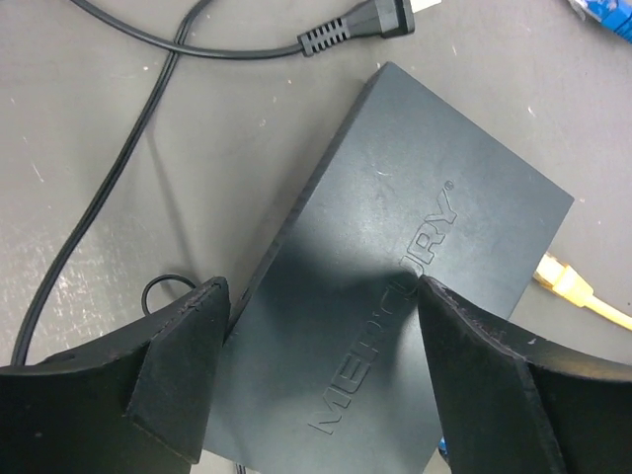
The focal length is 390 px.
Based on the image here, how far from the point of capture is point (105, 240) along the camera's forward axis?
15.3cm

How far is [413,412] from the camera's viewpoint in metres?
0.157

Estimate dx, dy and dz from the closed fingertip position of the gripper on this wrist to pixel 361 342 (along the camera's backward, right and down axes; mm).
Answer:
(-2, 15, 22)

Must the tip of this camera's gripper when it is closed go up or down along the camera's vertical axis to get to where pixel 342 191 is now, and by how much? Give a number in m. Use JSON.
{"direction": "up", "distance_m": 0.037}

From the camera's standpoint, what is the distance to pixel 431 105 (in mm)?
147

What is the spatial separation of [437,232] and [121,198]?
4.97 inches

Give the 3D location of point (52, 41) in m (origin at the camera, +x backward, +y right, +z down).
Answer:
(-0.144, -0.101, -0.074)

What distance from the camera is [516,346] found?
81 mm

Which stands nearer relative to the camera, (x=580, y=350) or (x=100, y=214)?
(x=100, y=214)

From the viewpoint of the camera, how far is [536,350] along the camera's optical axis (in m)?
0.079

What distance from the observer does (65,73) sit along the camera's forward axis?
0.145 metres

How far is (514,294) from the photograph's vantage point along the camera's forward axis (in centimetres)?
16.1

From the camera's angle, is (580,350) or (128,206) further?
(580,350)

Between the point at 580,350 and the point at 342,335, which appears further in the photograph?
the point at 580,350

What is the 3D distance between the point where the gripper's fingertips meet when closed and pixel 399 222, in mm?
39

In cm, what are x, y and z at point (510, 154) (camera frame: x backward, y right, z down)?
(-15.4, 7.6, -3.3)

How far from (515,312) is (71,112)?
21.5 cm

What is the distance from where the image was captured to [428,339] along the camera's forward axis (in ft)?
0.440

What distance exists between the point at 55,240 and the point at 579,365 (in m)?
0.172

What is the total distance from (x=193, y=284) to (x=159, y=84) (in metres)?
0.081

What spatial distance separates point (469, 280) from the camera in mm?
156

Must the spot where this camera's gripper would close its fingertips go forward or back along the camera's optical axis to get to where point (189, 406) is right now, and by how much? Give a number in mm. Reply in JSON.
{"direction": "back", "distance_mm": 43}

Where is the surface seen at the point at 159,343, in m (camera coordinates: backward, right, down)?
(-0.088, -0.037, 0.024)

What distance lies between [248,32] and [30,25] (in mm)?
80

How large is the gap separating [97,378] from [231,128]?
11.6cm
